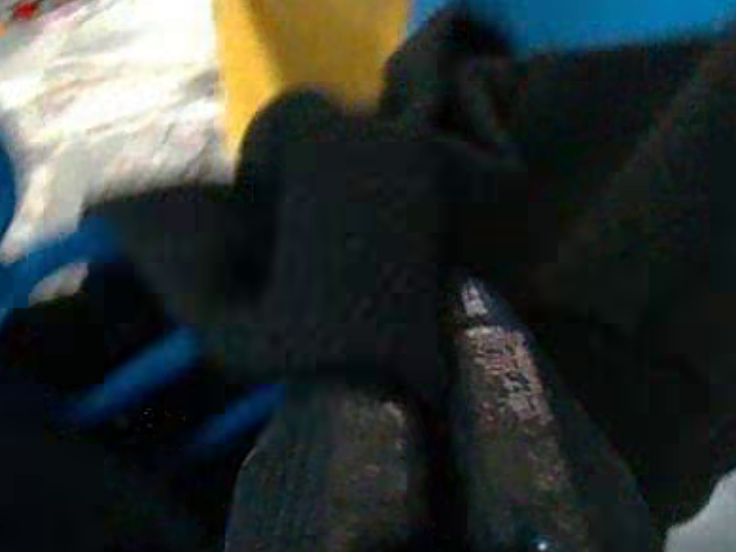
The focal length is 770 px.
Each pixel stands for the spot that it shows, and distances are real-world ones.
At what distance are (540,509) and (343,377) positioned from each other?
19 millimetres

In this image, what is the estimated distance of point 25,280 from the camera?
107 mm

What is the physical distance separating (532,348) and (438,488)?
1.6 centimetres

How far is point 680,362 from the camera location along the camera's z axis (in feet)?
0.38

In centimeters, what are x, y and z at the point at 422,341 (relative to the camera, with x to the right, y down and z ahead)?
(0.5, 0.6, 6.8)

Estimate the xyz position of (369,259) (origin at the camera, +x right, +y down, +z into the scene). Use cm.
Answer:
(0.0, -0.1, 7.2)

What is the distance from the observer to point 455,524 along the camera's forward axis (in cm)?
6.0

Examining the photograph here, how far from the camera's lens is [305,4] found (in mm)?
603

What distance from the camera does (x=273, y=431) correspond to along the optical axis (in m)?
0.06

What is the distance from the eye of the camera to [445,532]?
60 millimetres

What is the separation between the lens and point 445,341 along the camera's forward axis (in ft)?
0.23

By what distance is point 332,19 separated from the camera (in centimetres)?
61.6

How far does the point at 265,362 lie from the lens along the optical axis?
0.223 feet

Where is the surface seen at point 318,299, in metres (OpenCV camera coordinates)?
(-0.005, 0.002, 0.069)

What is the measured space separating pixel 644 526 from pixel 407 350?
23mm
